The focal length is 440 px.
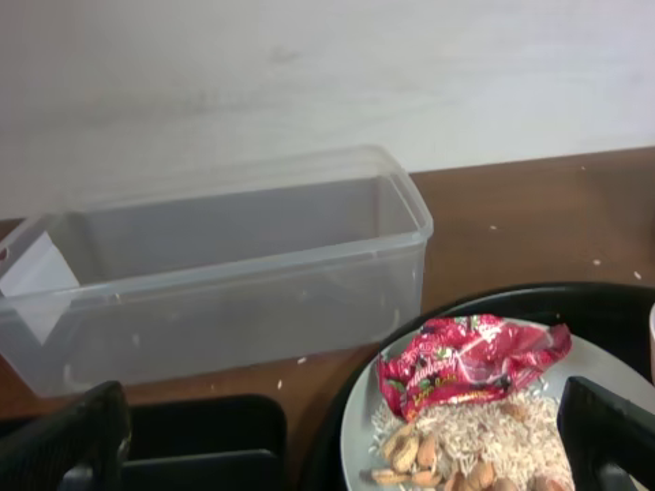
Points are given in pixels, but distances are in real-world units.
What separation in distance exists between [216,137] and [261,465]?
1.428 feet

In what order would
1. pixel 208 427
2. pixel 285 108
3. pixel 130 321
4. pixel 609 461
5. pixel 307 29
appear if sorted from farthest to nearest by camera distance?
pixel 285 108 → pixel 307 29 → pixel 130 321 → pixel 208 427 → pixel 609 461

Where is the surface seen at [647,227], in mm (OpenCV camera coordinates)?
(326, -19, 433)

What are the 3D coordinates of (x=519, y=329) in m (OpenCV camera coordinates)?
(0.127, 0.055, 0.286)

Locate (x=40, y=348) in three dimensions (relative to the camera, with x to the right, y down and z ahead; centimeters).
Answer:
(-19.1, 6.9, 30.3)

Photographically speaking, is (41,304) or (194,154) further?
(194,154)

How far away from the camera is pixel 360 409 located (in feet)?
0.880

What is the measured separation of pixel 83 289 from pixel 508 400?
0.878 feet

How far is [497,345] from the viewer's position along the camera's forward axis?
0.917 ft

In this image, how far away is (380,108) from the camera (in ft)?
1.879

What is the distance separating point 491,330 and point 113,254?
1.231 feet

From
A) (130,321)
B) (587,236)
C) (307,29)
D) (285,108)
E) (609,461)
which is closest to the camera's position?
(609,461)

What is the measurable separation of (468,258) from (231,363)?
24.0cm

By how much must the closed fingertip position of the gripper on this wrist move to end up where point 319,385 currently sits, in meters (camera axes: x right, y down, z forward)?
(-0.009, 0.066, 0.221)

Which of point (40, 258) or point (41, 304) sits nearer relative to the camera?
point (41, 304)

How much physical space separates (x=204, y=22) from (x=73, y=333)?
387 mm

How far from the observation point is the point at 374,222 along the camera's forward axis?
0.463 meters

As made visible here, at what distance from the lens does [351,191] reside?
452mm

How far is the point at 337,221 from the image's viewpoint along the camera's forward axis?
47.1 cm

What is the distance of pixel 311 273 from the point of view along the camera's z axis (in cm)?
29.1

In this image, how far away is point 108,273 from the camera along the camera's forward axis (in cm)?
46.9

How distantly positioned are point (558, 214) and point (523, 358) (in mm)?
266

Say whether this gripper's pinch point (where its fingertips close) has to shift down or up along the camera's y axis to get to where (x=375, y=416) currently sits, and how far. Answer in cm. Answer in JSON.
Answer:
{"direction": "down", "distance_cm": 7.1}

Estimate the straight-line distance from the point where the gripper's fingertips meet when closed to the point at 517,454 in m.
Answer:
0.177

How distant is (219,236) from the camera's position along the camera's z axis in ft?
1.531

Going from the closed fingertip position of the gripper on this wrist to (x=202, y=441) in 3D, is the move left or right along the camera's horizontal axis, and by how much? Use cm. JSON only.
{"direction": "left", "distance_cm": 7.9}

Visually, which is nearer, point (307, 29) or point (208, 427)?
point (208, 427)
